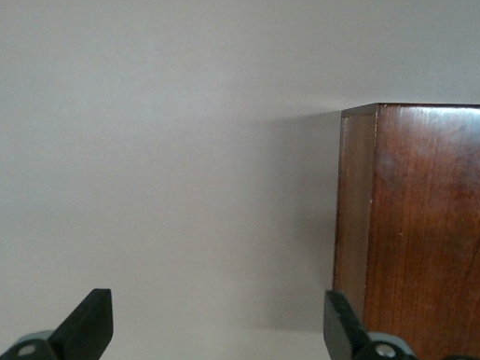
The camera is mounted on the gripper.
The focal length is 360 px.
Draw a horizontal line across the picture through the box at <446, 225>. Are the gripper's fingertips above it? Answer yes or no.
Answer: no
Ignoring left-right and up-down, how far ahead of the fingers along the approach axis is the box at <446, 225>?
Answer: 0.253 m
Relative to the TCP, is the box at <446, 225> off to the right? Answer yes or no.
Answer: yes
